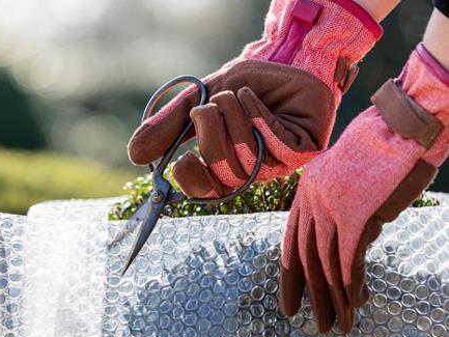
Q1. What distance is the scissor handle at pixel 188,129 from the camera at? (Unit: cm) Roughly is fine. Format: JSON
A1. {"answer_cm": 116}

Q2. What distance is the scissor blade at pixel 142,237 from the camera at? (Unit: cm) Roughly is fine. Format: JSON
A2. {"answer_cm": 116}

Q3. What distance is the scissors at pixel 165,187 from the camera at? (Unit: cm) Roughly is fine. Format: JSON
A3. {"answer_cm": 118}

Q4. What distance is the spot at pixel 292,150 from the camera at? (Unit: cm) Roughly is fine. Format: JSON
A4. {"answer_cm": 113}

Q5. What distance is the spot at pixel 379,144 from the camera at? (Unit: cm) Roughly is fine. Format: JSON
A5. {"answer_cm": 109}

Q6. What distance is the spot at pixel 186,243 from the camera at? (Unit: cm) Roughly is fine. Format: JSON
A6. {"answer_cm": 118}

